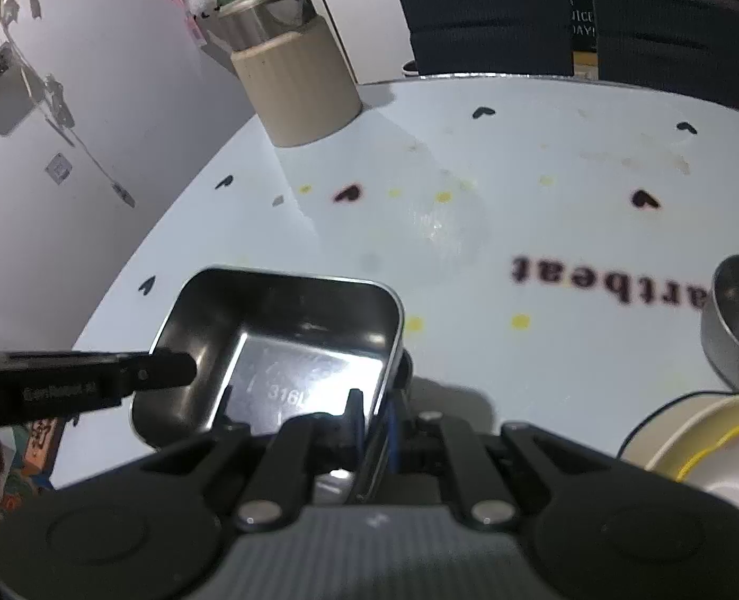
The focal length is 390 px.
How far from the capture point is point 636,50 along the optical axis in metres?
0.564

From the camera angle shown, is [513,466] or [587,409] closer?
[513,466]

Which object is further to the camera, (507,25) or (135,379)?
(507,25)

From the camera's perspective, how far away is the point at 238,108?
1097 millimetres

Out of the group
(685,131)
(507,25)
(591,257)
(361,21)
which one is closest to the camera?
(591,257)

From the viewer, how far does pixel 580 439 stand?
20.2 centimetres

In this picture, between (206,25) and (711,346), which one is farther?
(206,25)

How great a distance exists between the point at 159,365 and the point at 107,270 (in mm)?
880

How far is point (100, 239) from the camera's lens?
0.808m

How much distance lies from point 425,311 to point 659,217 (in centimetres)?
22.6

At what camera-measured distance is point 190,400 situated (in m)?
0.201

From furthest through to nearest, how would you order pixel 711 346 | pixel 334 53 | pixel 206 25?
1. pixel 206 25
2. pixel 334 53
3. pixel 711 346

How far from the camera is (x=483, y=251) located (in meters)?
0.307

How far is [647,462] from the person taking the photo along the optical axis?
13.1 centimetres

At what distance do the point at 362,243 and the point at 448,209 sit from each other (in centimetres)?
8.5

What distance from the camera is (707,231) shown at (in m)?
0.244

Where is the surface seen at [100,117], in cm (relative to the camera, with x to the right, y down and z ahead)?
(-66.3, -45.2, 72.3)

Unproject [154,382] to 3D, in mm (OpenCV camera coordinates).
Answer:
(-106, 40, 171)

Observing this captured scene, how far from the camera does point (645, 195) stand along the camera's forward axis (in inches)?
11.28

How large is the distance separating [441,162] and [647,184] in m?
0.214

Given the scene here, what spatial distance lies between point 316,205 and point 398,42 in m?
2.032

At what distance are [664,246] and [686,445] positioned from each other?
196mm

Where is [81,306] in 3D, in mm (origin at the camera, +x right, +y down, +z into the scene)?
(-714, 10, 784)
